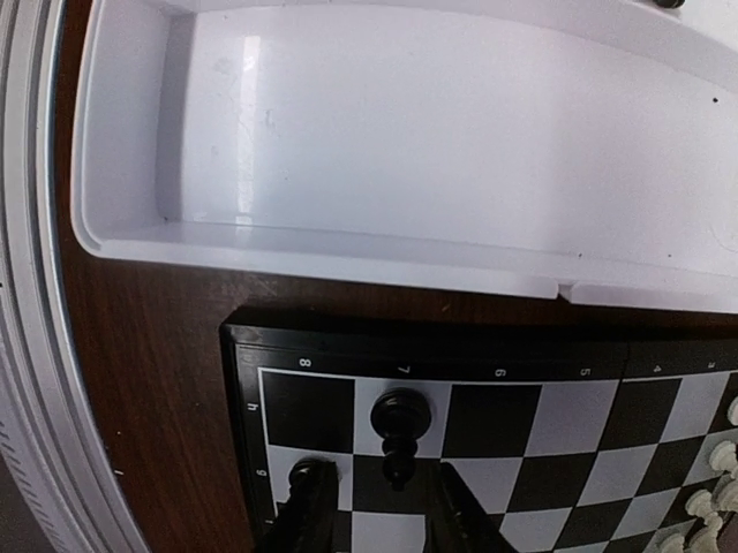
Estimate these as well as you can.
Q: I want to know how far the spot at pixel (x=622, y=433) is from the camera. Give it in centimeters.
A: 12.3
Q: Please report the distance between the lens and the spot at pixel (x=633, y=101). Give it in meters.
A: 0.107
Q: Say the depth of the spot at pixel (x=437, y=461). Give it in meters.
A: 0.129
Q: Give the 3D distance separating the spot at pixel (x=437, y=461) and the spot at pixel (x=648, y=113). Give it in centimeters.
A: 14.7
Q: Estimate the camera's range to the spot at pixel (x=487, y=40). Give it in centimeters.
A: 10.7
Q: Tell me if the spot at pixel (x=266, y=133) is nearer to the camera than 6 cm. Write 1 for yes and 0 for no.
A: 0
